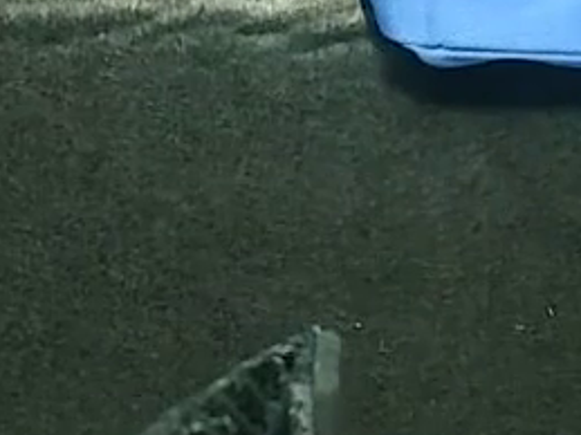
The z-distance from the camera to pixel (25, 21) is 10 inches.
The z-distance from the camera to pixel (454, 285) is 10 inches.
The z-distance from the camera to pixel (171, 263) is 10 inches.
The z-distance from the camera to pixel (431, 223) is 10 inches.
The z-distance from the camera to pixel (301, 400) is 5 inches.
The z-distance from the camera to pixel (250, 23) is 10 inches.
